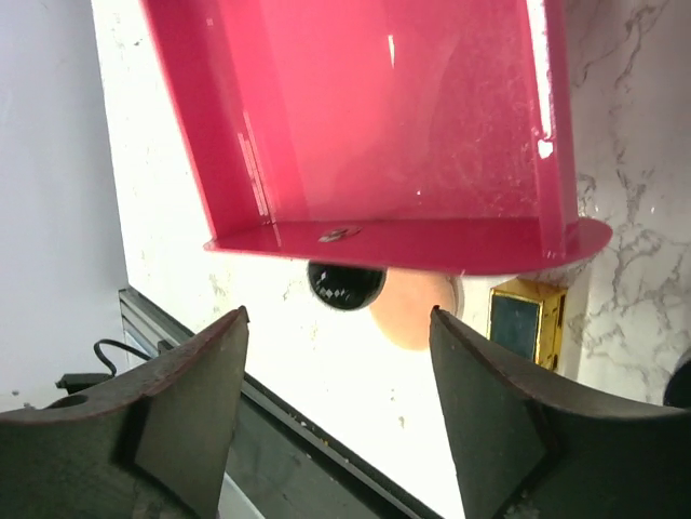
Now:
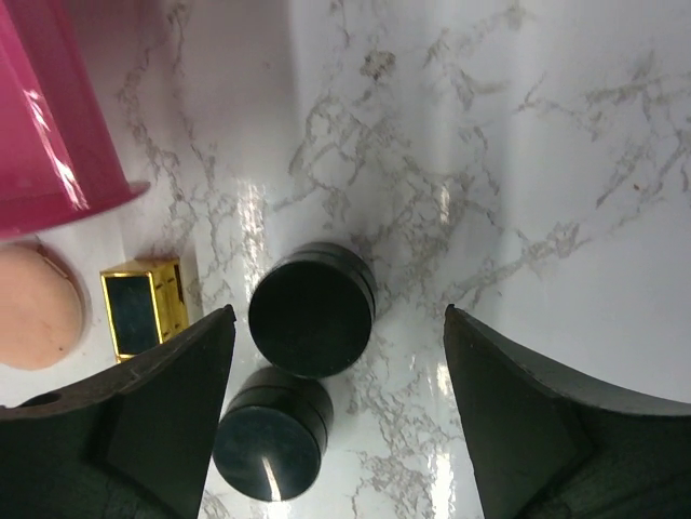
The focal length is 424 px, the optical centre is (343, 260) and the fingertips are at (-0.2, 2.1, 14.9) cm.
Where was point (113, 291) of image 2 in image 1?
[499, 308]
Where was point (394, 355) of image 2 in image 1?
out of view
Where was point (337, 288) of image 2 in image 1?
out of view
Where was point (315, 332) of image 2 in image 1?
out of view
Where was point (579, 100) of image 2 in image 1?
out of view
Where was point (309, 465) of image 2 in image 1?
out of view
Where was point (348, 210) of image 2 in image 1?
out of view
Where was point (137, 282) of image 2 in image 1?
[526, 308]
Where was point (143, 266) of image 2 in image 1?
[528, 290]
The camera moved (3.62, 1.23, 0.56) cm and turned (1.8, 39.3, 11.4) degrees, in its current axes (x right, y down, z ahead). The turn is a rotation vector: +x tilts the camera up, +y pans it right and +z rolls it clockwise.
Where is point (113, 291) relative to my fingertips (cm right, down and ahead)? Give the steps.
Same point in image 1: (499, 308)
Lens distortion: small
With the camera's turn undone = (499, 308) rotated by (-1.8, -39.3, -11.4) degrees = (206, 320)
Disparity in x = 206 - 113 = 93 px
Pixels from centre = 206 - 343 = -137 px
Depth = (focal length · move right - pixels from centre · move ahead) / disparity = (424 · 3.62 - (-137) · 0.56) / 93 = (1534.88 - (-76.72)) / 93 = 1611.6 / 93 = 17.3 cm
Right of the camera = (x - centre x) · depth / focal length = (113 - 343) · 17.3 / 424 = -9.4 cm
Down from the camera = (y - centre y) · depth / focal length = (291 - 260) · 17.3 / 424 = 1.3 cm
Offset = (right, down, depth) - fingertips = (-9.4, 1.3, 17.3) - (-0.2, 2.1, 14.9) = (-9.2, -0.8, 2.4) cm
Would the fingertips close on that exact spot? no
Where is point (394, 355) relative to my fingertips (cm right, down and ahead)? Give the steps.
Same point in image 1: out of view, so can't triangulate
Estimated depth ≈ 18.2 cm
Right of the camera = (x - centre x) · depth / focal length = (394 - 343) · 18.2 / 424 = 2.2 cm
Down from the camera = (y - centre y) · depth / focal length = (355 - 260) · 18.2 / 424 = 4.1 cm
Offset = (right, down, depth) - fingertips = (2.2, 4.1, 18.2) - (-0.2, 2.1, 14.9) = (2.4, 2.0, 3.3) cm
Would the fingertips close on that exact spot? no
